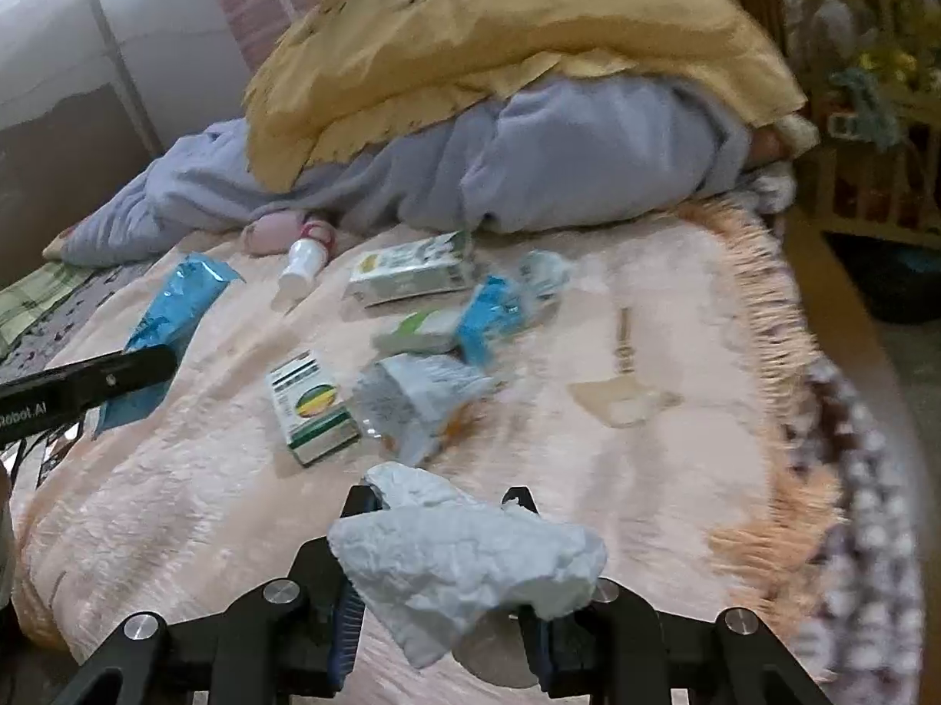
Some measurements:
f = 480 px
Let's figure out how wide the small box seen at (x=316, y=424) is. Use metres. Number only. 0.049
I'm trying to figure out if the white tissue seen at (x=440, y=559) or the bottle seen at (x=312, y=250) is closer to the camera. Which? white tissue
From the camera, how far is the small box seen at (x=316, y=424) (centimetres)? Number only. 31.3
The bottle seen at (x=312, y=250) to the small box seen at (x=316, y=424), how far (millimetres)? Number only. 293
